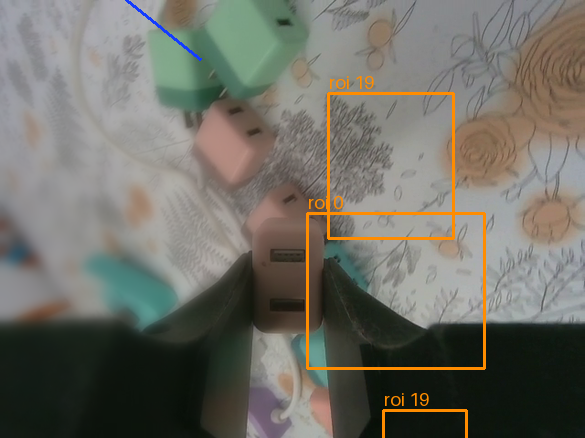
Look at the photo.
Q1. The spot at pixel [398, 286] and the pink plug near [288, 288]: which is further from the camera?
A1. spot at pixel [398, 286]

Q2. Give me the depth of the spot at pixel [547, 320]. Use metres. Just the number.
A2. 0.165

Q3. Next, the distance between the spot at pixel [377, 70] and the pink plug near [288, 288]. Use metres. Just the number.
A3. 0.109

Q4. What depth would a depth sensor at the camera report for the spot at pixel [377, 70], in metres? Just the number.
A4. 0.165

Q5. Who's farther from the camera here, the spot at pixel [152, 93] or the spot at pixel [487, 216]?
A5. spot at pixel [152, 93]

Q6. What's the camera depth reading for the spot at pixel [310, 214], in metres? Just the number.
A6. 0.220

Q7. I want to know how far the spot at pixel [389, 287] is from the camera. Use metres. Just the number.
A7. 0.215

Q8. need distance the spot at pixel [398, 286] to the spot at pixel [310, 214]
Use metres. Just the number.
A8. 0.067

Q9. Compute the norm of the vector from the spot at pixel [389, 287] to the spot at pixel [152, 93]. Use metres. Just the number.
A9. 0.230

